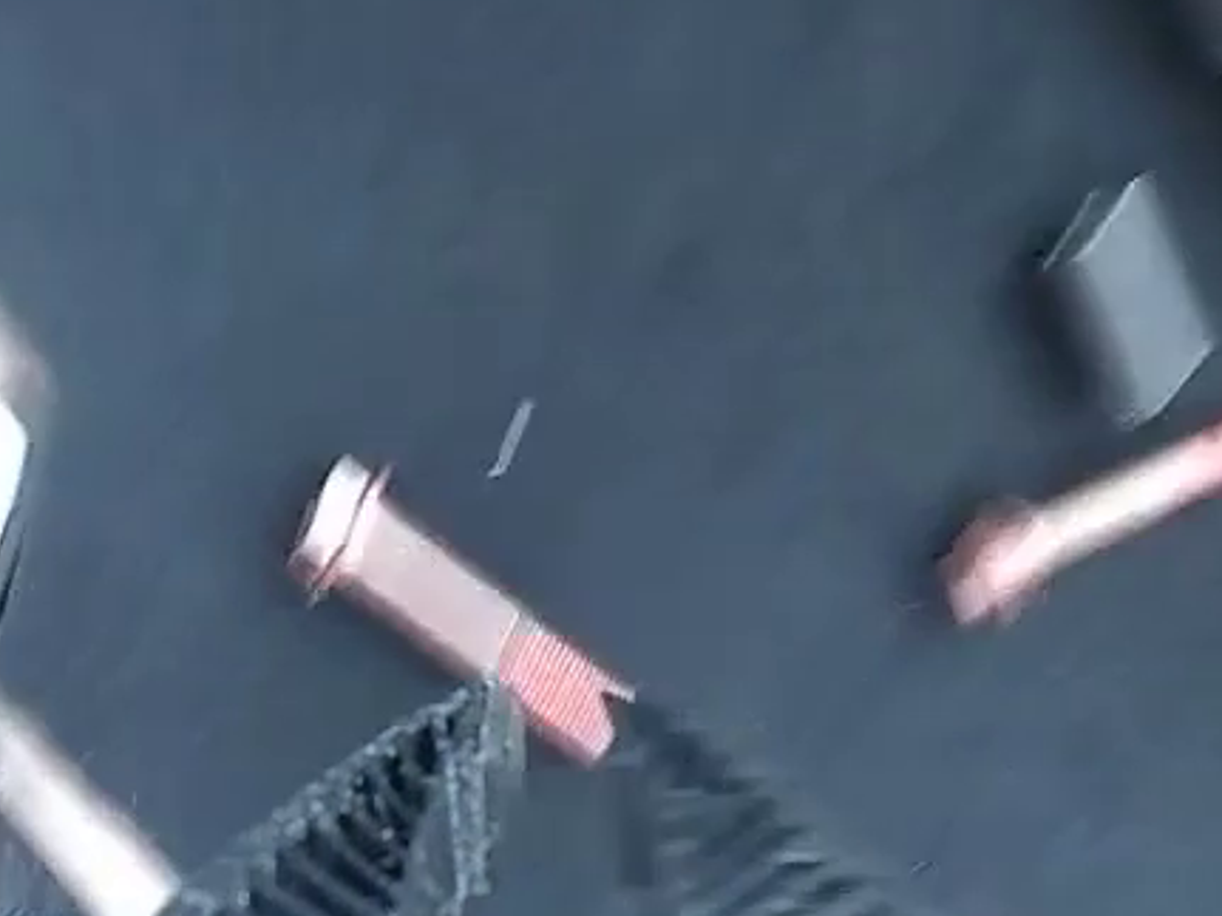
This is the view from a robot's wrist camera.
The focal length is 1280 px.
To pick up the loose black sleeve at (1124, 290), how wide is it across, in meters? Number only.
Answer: 0.024
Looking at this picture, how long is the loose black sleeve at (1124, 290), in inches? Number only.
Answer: 1.7
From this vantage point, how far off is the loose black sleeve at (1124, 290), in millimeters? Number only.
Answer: 249
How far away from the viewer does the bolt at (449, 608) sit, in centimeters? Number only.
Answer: 26.6
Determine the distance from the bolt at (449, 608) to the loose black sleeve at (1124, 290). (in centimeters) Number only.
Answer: 14.7
